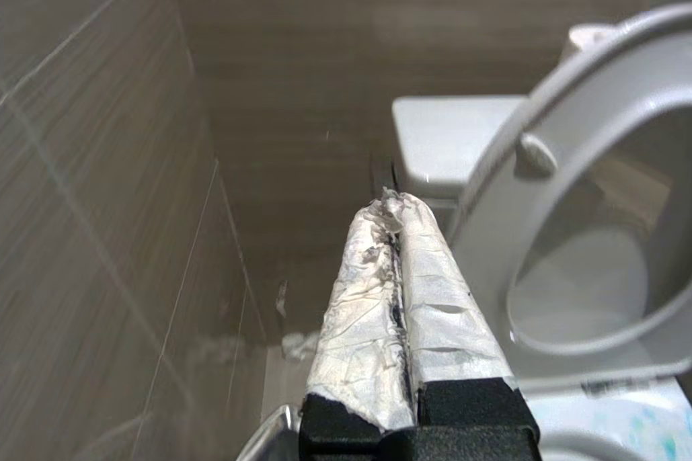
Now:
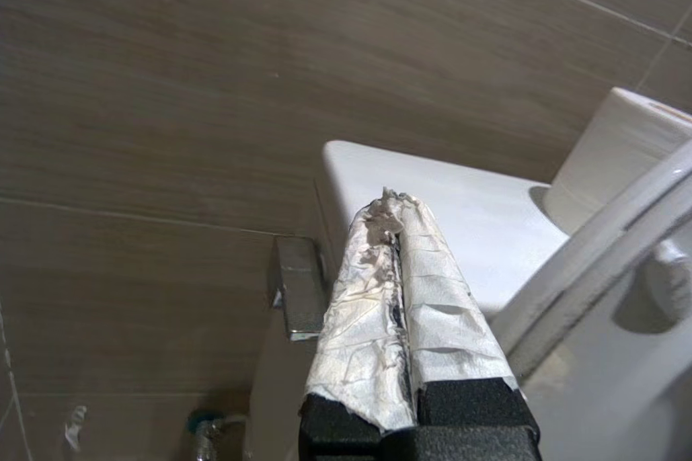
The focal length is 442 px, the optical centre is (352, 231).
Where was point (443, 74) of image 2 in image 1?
[479, 27]
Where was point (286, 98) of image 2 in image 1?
[373, 70]
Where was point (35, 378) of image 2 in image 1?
[256, 269]
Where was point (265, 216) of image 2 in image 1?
[374, 148]
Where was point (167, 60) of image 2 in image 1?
[300, 66]
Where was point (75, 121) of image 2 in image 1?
[258, 112]
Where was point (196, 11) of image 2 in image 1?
[311, 34]
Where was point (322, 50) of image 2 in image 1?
[390, 35]
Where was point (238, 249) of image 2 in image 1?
[361, 173]
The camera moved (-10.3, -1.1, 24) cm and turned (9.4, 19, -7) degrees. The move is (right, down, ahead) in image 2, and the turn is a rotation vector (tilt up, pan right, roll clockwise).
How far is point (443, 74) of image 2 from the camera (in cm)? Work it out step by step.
Same point in image 1: (479, 27)
Lens distortion: small
Without the rotation = (479, 27) rotated by (-9.4, -19, 7) degrees = (344, 123)
Disparity in x = 344 - 443 = -99 px
Pixels from centre = 344 - 352 = -8 px
Depth = (focal length × move right - pixels from centre × move ahead) / disparity = (442 × (-10.3) - (-8) × 24) / (-99) = (-4552.6 - (-192)) / (-99) = -4360.6 / (-99) = 44.0 cm
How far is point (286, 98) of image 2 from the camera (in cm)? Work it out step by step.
Same point in image 1: (373, 70)
Lens distortion: small
Without the rotation = (373, 70) rotated by (-9.4, -19, 7) degrees = (241, 139)
Disparity in x = 241 - 286 = -45 px
Pixels from centre = 241 - 352 = -111 px
Depth = (focal length × move right - pixels from centre × move ahead) / disparity = (442 × (-10.3) - (-111) × 24) / (-45) = (-4552.6 - (-2664)) / (-45) = -1888.6 / (-45) = 42.0 cm
